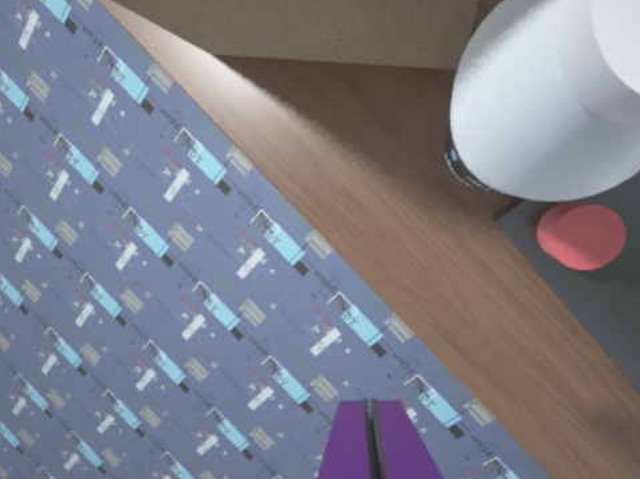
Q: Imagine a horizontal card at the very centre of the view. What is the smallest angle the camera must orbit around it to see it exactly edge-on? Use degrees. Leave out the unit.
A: 68
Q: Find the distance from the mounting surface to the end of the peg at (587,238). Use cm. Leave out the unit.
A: 2.6
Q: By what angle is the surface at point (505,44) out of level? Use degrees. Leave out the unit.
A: 66
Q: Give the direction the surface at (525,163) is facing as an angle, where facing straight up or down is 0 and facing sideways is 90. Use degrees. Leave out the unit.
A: 66
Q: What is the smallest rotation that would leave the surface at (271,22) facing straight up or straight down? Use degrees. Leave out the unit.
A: 90
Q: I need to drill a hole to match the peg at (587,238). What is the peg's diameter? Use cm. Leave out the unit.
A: 3.3
